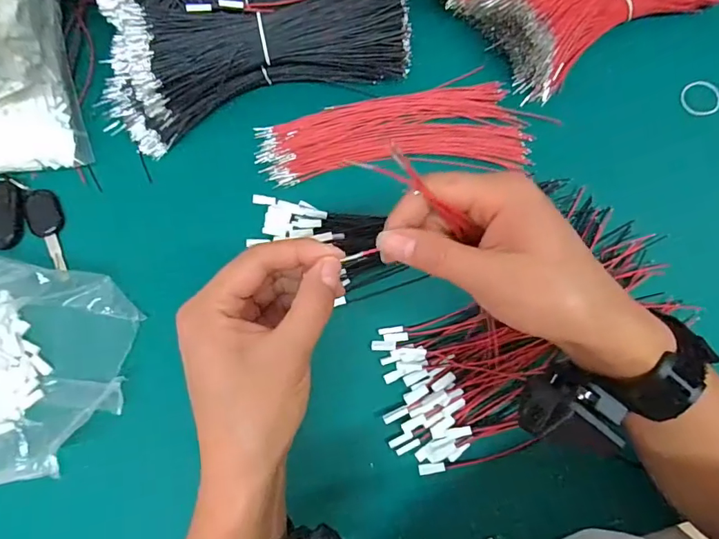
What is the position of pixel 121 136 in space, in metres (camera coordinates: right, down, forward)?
(-0.209, -0.117, 0.417)

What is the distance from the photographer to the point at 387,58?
40.9 cm

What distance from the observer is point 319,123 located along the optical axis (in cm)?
43.2

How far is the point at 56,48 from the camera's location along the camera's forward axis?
0.423m

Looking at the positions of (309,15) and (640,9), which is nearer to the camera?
(309,15)

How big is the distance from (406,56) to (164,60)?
7.75 inches

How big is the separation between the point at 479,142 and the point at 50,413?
0.416m

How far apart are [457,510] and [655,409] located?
0.166m

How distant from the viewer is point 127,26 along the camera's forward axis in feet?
1.210

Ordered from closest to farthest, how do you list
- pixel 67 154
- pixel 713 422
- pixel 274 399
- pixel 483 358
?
pixel 274 399
pixel 713 422
pixel 483 358
pixel 67 154

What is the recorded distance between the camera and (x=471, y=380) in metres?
0.367

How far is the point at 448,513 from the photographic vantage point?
0.351 metres

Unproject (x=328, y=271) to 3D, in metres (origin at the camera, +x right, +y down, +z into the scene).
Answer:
(-0.015, 0.001, 0.236)

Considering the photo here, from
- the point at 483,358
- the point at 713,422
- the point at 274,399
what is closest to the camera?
the point at 274,399

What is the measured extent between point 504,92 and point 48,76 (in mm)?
394

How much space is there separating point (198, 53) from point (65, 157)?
15.0cm

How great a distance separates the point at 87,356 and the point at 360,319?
0.216 m

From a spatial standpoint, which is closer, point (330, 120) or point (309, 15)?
point (309, 15)

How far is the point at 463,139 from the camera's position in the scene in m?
0.424

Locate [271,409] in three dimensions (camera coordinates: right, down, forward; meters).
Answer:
(-0.040, 0.064, 0.216)

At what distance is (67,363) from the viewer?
1.234ft

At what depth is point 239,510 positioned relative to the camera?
223 mm

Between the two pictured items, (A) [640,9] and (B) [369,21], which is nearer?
(B) [369,21]
